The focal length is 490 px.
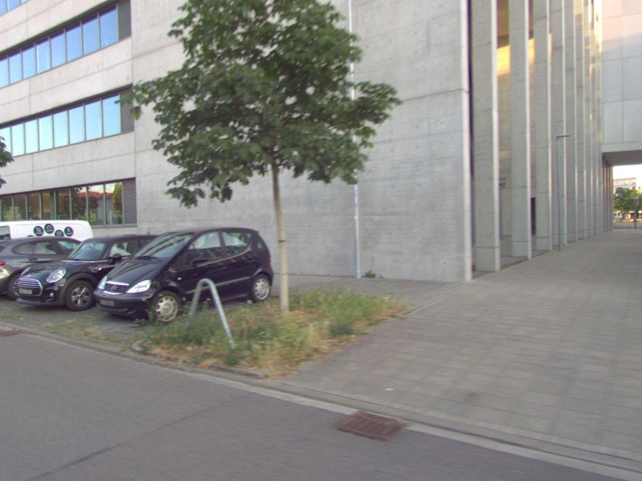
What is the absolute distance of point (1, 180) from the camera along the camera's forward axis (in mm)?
14506

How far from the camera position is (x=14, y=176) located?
21408 mm

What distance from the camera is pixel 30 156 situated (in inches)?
818

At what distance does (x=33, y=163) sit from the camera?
20.7 meters

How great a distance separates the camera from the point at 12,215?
24.5 m
